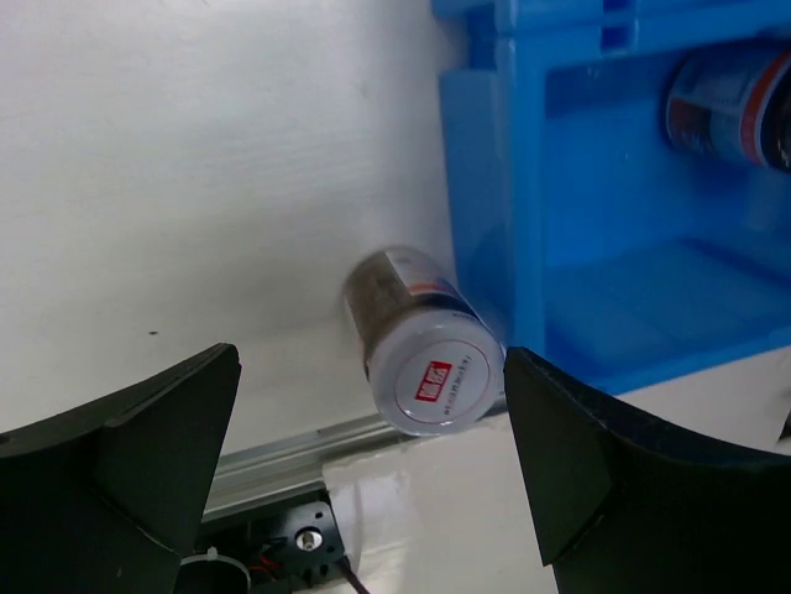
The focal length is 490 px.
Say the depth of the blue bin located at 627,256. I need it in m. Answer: 0.319
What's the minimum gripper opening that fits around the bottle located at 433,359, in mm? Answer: 55
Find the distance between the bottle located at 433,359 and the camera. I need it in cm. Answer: 21.0
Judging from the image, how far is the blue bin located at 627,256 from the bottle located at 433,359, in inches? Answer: 7.3
